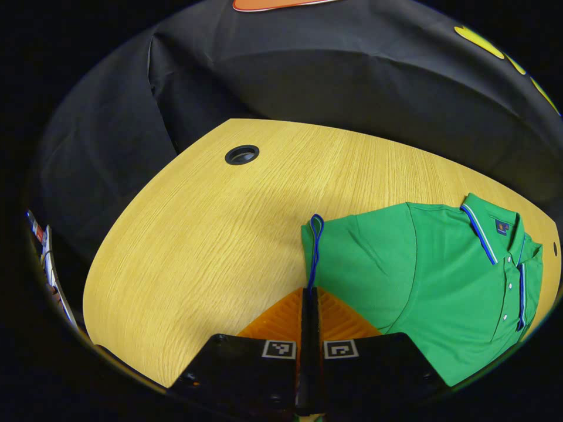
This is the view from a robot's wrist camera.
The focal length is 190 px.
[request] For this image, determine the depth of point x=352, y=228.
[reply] 169 mm.
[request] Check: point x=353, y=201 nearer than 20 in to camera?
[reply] Yes.
